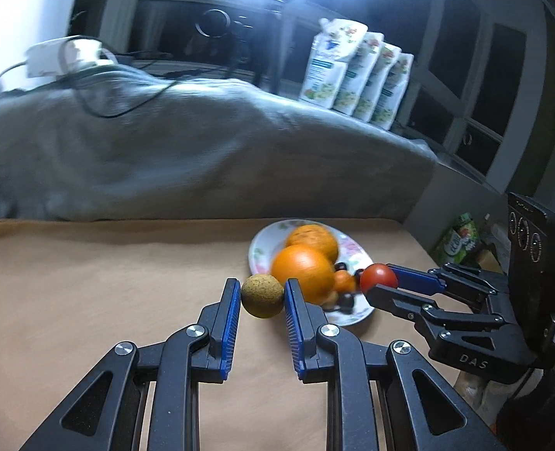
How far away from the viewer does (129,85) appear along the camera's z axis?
18.7 cm

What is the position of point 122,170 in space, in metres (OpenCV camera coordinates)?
(-0.177, -0.063, 0.226)

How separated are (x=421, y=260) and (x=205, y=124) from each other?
1.515ft

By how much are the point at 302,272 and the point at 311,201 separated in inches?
7.33

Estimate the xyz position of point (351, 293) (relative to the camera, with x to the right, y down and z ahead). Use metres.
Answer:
(0.089, 0.081, 0.266)

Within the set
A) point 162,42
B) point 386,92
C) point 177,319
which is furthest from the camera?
point 162,42

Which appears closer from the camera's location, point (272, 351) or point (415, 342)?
point (272, 351)

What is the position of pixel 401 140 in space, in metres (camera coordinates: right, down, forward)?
(0.235, -0.158, 0.383)

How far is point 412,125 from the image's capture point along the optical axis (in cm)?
130.0

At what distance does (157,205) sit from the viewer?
266 mm

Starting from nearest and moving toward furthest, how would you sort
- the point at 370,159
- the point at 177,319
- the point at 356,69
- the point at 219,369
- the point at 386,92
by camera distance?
the point at 219,369, the point at 177,319, the point at 370,159, the point at 356,69, the point at 386,92

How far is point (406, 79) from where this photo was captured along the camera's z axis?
0.445 metres

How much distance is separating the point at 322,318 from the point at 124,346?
3.03 inches

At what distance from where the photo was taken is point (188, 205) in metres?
0.284

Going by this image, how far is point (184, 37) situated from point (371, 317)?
1113 millimetres

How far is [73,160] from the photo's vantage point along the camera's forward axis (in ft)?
0.637

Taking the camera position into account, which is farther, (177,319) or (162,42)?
(162,42)

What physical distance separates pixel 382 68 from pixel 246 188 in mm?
451

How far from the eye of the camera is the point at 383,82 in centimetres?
44.5

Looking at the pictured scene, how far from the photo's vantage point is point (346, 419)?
0.140 feet

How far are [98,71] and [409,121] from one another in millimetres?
1616

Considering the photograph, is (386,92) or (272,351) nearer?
(272,351)

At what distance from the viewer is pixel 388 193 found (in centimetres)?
43.8
